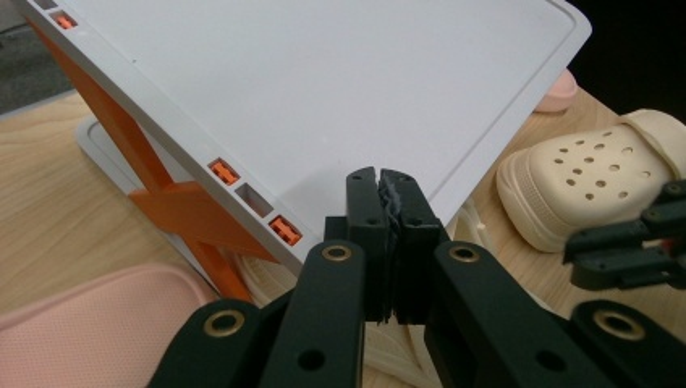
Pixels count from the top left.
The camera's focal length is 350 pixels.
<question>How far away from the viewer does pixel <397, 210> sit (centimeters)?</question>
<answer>Looks like 8.6 cm.</answer>
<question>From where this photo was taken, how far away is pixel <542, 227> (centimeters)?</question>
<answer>It's about 30.7 cm away.</answer>
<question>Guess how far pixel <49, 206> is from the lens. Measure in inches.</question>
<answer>Looks like 10.1 in.</answer>
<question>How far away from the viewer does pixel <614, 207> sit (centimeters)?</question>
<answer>That's 29.8 cm.</answer>
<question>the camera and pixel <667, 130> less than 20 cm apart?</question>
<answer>No.</answer>
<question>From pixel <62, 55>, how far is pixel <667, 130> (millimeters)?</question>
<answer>Approximately 423 mm.</answer>
